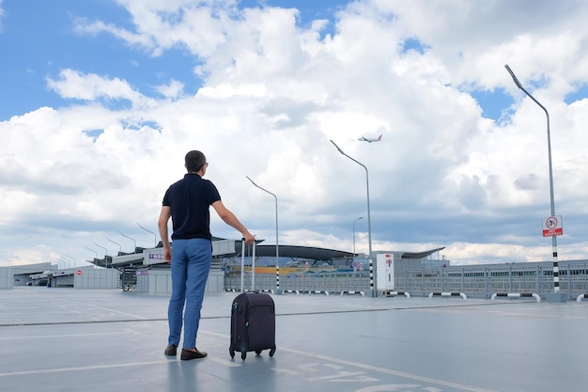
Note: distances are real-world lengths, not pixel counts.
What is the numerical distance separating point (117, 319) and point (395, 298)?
1551cm

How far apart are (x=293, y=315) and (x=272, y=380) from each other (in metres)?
8.06

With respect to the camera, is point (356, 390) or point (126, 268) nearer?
point (356, 390)

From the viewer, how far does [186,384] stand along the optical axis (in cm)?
442

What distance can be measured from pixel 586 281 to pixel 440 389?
19487 mm

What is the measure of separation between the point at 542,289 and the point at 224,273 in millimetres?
28222

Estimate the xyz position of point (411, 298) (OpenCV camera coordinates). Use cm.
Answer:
(512, 445, 2452)

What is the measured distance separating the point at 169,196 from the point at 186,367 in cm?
180

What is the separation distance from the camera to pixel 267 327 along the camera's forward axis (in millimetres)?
5754

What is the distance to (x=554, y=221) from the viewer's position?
20391 millimetres

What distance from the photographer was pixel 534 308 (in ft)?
50.3

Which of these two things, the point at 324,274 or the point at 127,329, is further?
the point at 324,274

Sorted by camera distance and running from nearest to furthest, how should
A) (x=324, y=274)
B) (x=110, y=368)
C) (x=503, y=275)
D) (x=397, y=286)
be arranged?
(x=110, y=368) → (x=503, y=275) → (x=397, y=286) → (x=324, y=274)

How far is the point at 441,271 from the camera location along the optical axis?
2648 centimetres

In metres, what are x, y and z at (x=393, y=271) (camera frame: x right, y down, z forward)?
(4.72, 3.58, 26.88)

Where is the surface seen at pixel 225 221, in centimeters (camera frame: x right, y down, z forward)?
(-69, 26, 573)

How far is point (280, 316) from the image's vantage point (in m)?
12.2

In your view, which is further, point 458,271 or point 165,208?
point 458,271

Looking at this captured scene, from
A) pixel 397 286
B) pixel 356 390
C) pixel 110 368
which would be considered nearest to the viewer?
pixel 356 390

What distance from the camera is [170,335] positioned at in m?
5.98

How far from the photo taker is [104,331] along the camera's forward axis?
881cm

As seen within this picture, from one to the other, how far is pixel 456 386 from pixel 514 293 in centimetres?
1985

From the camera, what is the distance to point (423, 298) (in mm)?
24609
